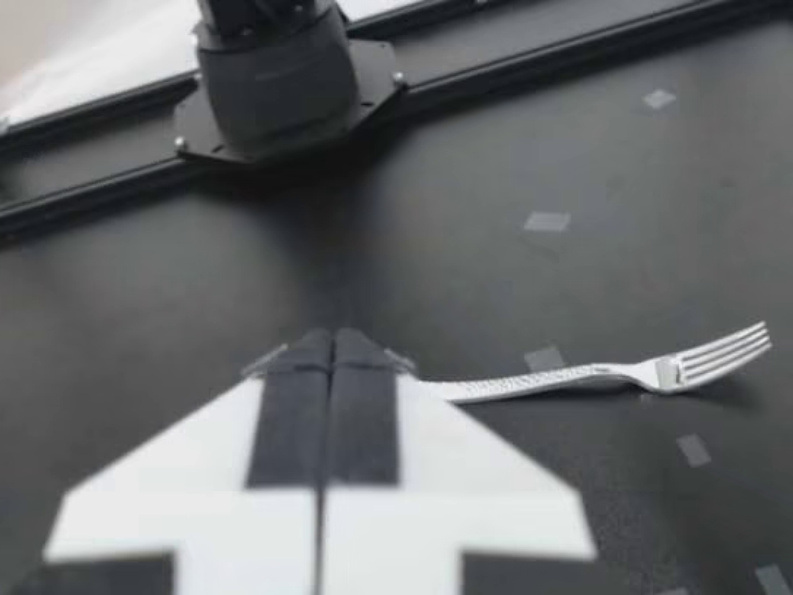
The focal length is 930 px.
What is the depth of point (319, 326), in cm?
59.2
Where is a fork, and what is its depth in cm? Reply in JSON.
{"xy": [589, 377], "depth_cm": 49.2}
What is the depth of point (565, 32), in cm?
82.2
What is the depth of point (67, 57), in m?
0.988
